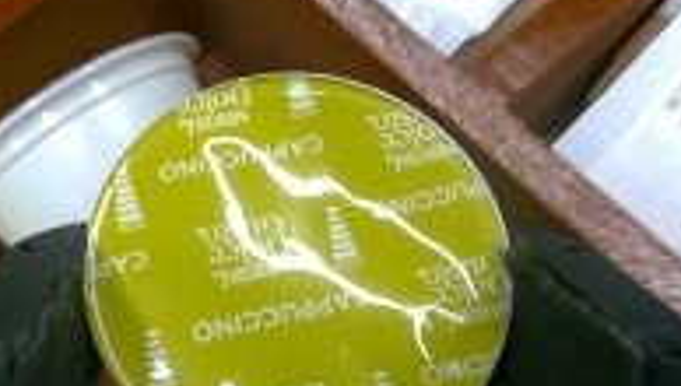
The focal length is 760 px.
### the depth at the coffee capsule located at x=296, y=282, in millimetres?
About 80 mm.

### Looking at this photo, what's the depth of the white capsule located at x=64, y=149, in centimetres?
11.0 cm, roughly.

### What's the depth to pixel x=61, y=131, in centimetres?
Pixel x=61, y=131 sits about 11.0 cm away.

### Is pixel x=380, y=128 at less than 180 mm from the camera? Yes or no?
yes

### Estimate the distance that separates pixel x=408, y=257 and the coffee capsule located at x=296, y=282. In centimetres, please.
1.2 cm

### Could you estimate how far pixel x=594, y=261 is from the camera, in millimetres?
It's 83 mm away.

